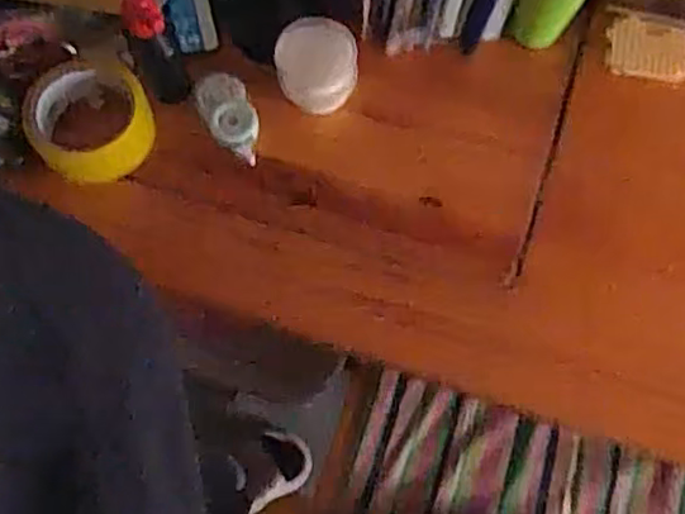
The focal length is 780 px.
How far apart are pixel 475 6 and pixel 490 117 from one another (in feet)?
0.298

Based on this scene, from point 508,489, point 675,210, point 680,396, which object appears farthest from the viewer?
point 508,489

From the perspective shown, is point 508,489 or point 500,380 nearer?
point 500,380

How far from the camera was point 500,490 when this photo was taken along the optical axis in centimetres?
84.8

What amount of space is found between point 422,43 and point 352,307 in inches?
9.53

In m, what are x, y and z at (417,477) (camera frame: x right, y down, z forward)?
(0.081, 0.239, 0.853)

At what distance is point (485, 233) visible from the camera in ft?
2.095

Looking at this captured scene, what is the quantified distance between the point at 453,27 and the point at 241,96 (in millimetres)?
188

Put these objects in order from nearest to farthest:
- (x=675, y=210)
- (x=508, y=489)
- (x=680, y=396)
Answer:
(x=680, y=396) → (x=675, y=210) → (x=508, y=489)

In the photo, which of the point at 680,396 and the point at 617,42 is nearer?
the point at 680,396

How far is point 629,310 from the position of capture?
625 millimetres

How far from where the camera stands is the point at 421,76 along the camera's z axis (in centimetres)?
69.0

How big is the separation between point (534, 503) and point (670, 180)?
36.6cm

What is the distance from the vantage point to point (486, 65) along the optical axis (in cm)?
68.7

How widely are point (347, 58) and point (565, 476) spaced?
49.0cm

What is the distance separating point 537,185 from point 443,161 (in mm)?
79

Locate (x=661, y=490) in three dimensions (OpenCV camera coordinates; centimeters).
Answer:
(32.5, 23.8, 80.5)

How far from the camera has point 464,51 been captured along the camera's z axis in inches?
27.24

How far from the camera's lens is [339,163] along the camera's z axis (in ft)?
2.169

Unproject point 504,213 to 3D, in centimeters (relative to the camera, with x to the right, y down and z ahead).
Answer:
(13.2, -3.6, 64.2)

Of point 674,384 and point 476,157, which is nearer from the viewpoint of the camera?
point 674,384

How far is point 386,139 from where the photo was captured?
2.201 ft

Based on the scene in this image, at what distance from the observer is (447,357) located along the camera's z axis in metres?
0.621
